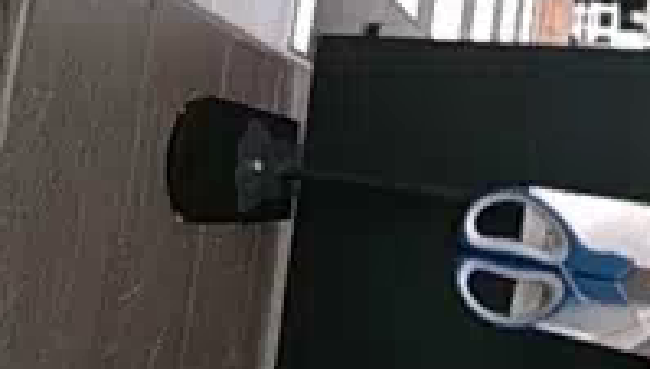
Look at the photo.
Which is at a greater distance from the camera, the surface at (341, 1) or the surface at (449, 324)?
The surface at (341, 1).

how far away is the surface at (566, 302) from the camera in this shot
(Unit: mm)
380 mm.

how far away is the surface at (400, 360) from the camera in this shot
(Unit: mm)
529 mm.

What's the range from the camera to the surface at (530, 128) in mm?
506 mm.

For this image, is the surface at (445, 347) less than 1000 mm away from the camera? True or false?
True.

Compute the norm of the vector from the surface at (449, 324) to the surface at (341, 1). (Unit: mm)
1966 mm.

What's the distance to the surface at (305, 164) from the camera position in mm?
569 mm.

